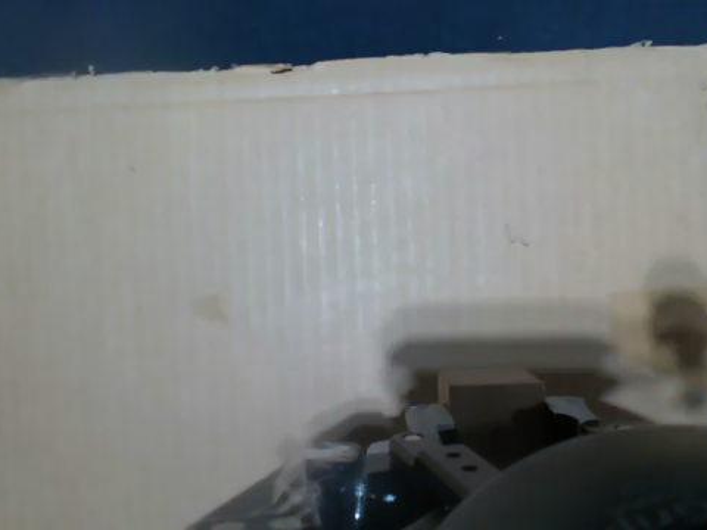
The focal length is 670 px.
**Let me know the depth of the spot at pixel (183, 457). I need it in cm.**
Close to 29.3 centimeters.

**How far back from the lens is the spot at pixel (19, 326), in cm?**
It's 29.3 centimeters away.

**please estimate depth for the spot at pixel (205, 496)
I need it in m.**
Depth: 0.293 meters.

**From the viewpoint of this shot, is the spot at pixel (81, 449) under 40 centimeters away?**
Yes.

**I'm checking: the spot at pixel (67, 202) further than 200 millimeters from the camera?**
Yes.

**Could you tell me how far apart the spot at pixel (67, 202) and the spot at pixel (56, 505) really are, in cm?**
It comes to 13.1 centimeters.

